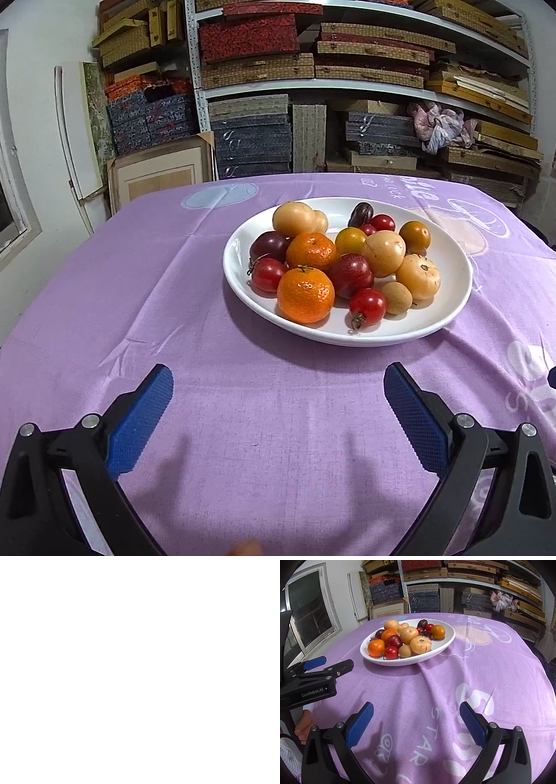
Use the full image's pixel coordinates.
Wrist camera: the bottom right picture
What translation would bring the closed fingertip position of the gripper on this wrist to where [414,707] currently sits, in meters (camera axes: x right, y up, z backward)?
(-0.004, -0.015, -0.024)

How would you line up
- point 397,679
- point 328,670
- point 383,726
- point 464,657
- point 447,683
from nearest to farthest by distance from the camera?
point 328,670
point 383,726
point 447,683
point 397,679
point 464,657

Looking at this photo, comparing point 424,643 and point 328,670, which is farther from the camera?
point 424,643

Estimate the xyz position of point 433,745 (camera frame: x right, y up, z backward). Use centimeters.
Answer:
(2.2, -9.1, -11.0)

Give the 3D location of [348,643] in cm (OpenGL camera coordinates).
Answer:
(-32.2, 14.6, -41.6)

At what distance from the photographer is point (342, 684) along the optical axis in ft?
0.701

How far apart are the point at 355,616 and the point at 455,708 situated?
1.661 meters

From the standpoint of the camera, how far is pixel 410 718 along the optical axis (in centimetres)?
14.2

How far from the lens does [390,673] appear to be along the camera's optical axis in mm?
215

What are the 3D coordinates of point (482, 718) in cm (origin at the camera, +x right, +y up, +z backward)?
(5.6, -3.8, -7.2)

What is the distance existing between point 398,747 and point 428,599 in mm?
1401

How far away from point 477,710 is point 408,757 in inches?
4.60

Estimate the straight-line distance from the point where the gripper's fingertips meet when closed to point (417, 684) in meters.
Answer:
0.060

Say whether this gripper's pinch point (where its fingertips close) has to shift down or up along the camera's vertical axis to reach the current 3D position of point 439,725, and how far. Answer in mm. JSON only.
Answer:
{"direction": "down", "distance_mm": 33}

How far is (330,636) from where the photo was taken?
0.961m

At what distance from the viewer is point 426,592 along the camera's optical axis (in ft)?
3.314

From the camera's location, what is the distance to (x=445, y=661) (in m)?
0.221

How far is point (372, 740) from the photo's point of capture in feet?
0.399

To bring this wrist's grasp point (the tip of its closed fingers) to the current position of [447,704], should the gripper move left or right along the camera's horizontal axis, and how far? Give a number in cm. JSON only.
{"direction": "right", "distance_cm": 4.5}

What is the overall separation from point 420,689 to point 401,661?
57 millimetres

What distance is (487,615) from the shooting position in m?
0.880

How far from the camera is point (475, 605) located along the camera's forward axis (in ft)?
2.877

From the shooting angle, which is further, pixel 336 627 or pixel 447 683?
pixel 336 627

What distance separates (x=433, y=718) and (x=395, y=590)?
160.0 centimetres

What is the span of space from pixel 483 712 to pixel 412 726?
4.20 inches

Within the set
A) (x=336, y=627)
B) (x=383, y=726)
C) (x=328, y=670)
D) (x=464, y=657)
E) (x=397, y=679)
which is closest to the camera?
(x=328, y=670)
